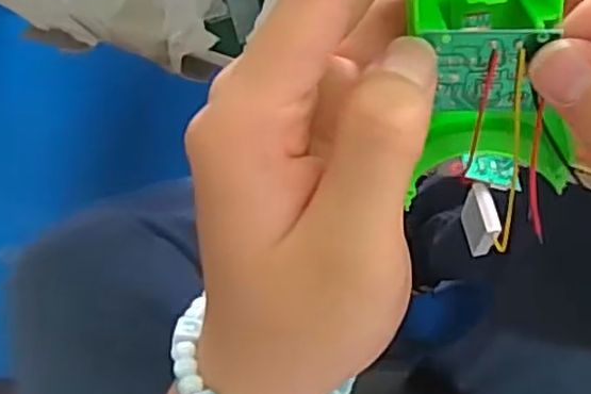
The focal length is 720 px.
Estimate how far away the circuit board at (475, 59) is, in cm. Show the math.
Edge pixels: (422, 36), (559, 36)
Physical size ≈ 3.6 cm
Size in the image = 559 − 422 = 137 px
Depth = focal length × physical size ÷ size in the image = 720 × 3.6 ÷ 137 = 18.9 cm
